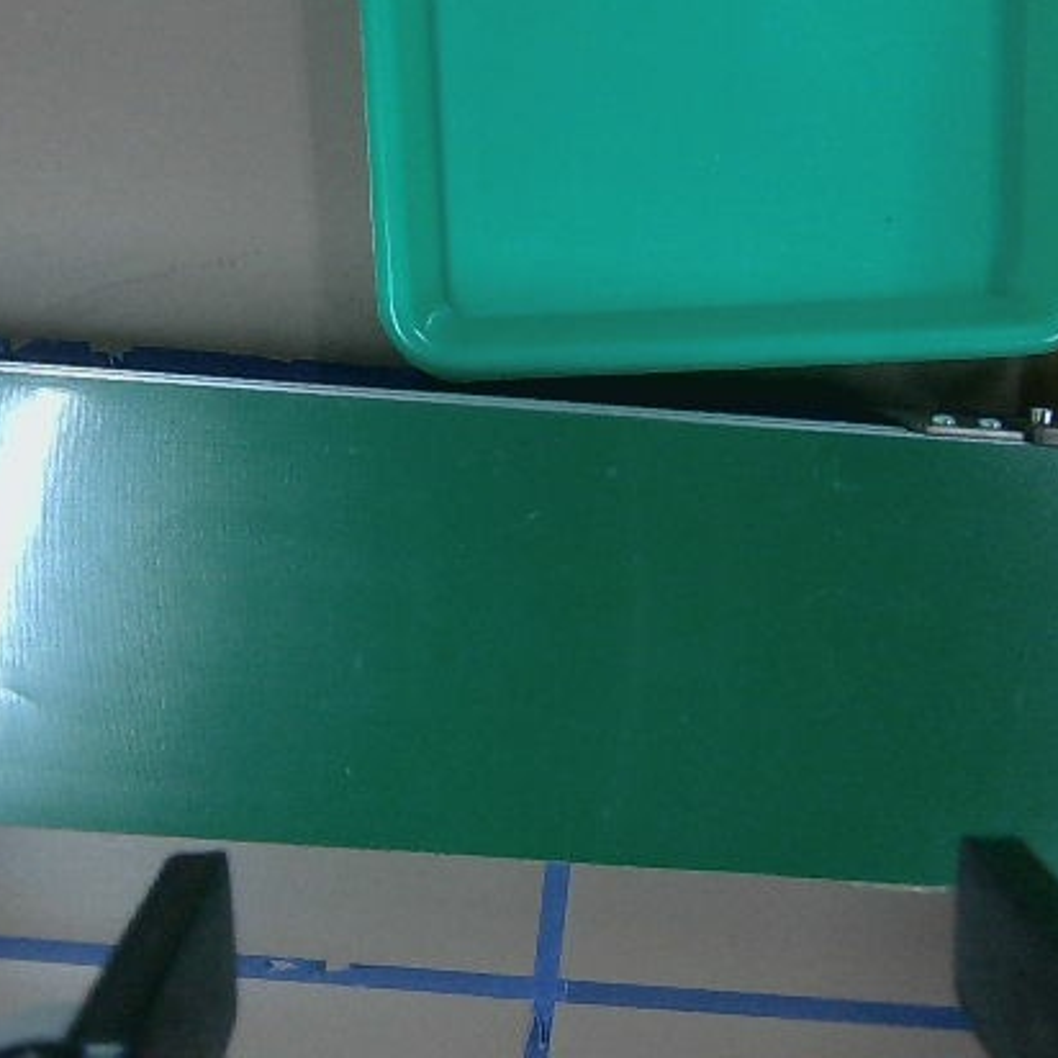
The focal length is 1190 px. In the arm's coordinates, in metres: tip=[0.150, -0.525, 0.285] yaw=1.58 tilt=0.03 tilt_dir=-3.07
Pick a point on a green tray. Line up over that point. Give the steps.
Green tray: pixel (730, 96)
Spot straight below the gripper: (539, 566)
Offset right in the image ≈ 0.072 m
Offset up in the image ≈ 0.156 m
Image right, in the arm's axes = (cos(yaw), sin(yaw)) = (cos(1.58), sin(1.58)) = (-0.009, 1.000)
Image up, in the arm's axes = (-sin(yaw), cos(yaw)) = (-1.000, -0.009)
Move = offset right × image right + offset up × image up = 0.072 × (-0.009, 1.000) + 0.156 × (-1.000, -0.009) = (-0.157, 0.071) m
Goal = tip + move = (0.150, -0.525) + (-0.157, 0.071) = (-0.007, -0.454) m
Length of the move = √((-0.157)² + 0.071²) = 0.172 m
Lined up already (within 0.02 m)? 0.172 ≥ 0.02, so no
